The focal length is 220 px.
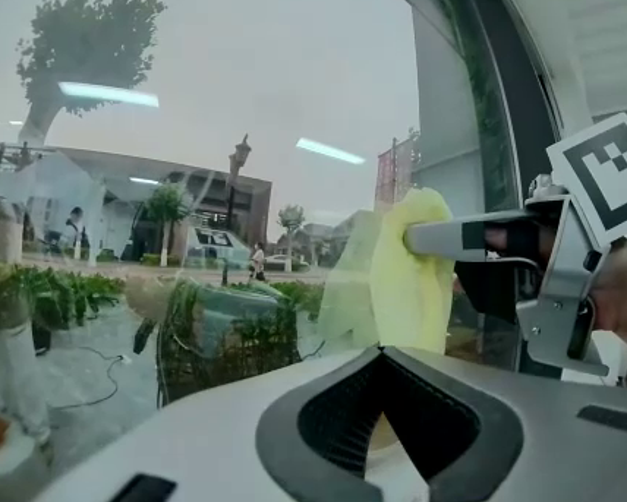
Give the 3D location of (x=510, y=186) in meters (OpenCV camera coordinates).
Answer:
(0.557, -0.190, 0.457)

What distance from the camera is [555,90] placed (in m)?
0.719

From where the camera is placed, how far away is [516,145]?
0.435 m

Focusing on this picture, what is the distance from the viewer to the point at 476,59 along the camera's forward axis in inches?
20.07

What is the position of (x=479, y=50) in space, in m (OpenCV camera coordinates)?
(0.576, -0.786, 0.493)

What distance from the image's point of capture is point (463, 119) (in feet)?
1.849

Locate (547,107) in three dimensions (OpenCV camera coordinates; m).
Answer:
(0.675, -0.451, 0.347)

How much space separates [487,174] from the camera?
1.707 feet

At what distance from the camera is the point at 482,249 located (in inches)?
4.74

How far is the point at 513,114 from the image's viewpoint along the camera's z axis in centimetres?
43.3

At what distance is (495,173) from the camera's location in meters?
0.494

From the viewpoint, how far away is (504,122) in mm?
456

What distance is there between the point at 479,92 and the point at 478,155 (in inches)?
10.18
